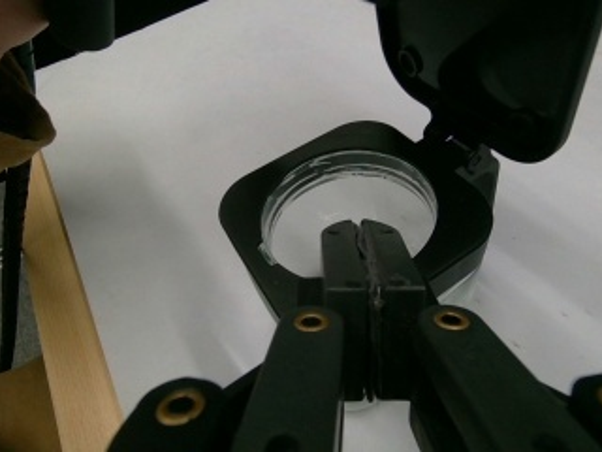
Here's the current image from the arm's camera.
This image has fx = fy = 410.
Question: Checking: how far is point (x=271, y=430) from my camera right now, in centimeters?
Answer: 4.7

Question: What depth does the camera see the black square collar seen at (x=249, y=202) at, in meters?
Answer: 0.149

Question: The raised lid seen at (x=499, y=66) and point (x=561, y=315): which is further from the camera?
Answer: point (x=561, y=315)

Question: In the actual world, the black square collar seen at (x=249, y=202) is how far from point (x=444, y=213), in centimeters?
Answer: 6.8

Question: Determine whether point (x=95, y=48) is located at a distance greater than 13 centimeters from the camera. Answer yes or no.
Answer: yes

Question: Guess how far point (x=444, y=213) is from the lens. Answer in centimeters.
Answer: 13.0

